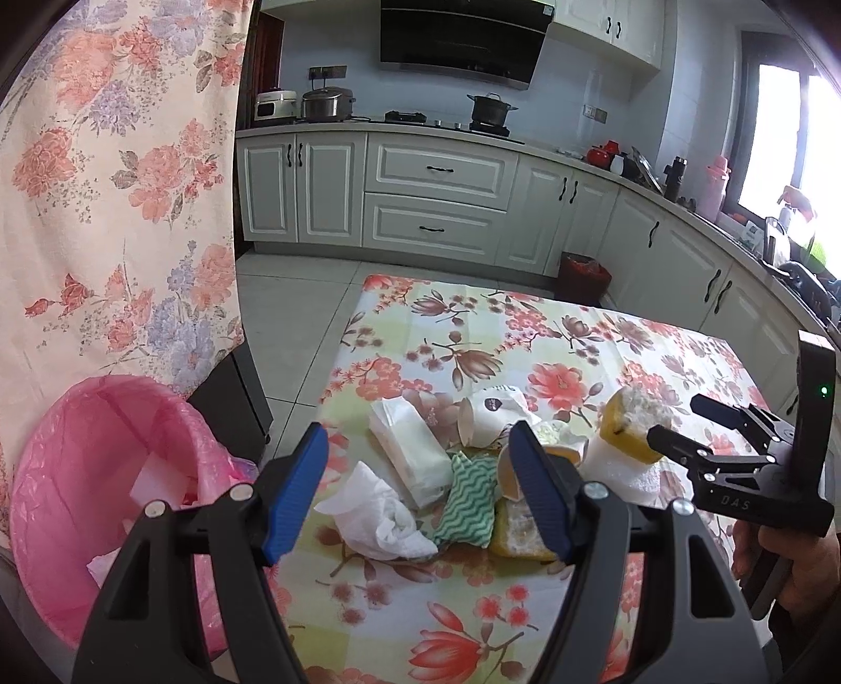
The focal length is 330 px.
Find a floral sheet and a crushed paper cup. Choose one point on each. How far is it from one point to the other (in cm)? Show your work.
Floral sheet: pixel (465, 616), depth ≈ 16.8 cm
Crushed paper cup: pixel (489, 412), depth ≈ 25.2 cm
Difference across the image ≈ 14.0 cm
Depth difference = 25.2 - 16.8 = 8.4 cm
Total distance = sqrt(difference across the image^2 + depth difference^2) = sqrt(14.0^2 + 8.4^2) = 16.3 cm
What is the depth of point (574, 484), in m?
0.08
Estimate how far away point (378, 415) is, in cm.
26.6
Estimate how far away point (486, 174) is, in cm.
141.9
